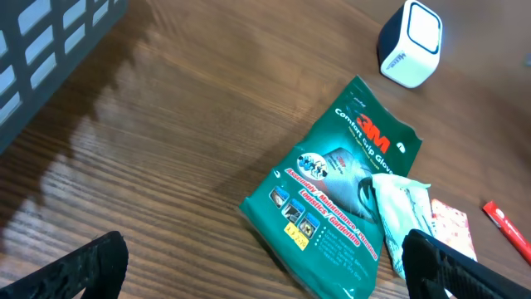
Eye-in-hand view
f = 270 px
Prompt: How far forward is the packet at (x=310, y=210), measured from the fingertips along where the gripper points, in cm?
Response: 11.5

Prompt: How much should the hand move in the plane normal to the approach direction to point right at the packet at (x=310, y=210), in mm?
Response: right: 39, then down: 77

